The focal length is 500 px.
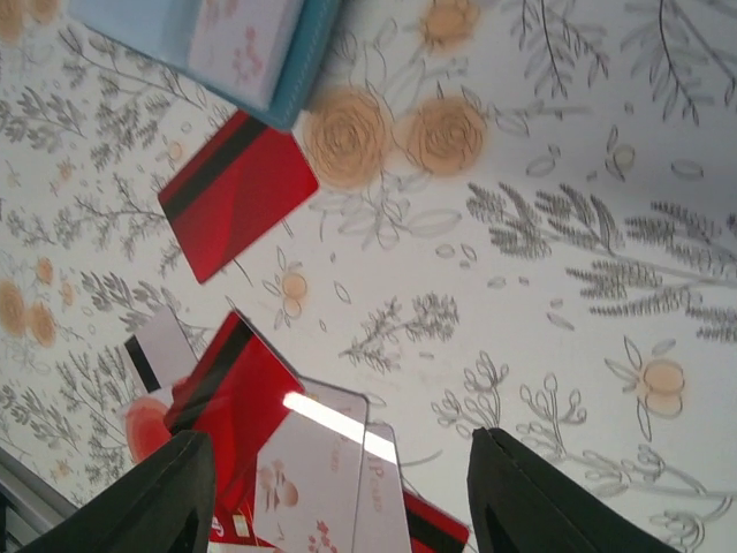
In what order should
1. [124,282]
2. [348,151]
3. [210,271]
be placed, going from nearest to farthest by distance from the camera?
[348,151], [210,271], [124,282]

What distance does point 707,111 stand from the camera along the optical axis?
14.2cm

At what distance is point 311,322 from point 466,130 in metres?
0.099

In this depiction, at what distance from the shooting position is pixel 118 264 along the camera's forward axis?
10.60 inches

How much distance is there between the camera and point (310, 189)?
204mm

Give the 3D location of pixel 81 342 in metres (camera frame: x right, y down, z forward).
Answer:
(-0.180, 0.041, 0.296)

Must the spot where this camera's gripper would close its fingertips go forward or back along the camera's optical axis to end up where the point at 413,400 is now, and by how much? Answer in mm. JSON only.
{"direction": "forward", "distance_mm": 100}

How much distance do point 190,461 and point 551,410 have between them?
12.9 cm

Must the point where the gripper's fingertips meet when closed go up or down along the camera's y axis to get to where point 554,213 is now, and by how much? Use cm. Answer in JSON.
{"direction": "up", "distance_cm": 5.5}

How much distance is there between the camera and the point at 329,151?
19.8 centimetres

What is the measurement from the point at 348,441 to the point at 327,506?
34 mm

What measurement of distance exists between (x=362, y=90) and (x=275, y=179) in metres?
0.053

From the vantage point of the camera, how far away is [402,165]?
0.185m

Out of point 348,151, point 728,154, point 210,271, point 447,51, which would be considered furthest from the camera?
point 210,271

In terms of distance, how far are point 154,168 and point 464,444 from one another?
196mm

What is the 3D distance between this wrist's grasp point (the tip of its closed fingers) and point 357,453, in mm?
120

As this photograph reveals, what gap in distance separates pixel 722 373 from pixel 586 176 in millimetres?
69

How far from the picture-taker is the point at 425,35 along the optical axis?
0.174m

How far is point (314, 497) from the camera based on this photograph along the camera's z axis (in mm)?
220

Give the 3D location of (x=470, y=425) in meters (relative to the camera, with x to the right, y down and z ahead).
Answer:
(0.037, 0.055, 0.185)

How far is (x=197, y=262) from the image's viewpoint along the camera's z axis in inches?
9.42

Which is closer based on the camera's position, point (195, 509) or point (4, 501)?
point (195, 509)

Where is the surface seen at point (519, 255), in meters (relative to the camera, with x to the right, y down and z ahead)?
(0.050, -0.007, 0.169)

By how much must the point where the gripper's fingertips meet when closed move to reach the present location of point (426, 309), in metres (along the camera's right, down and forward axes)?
(0.026, -0.022, 0.092)

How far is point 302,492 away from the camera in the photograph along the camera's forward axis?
0.223 meters

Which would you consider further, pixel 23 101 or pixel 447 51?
pixel 23 101

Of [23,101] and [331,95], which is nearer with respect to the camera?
[331,95]
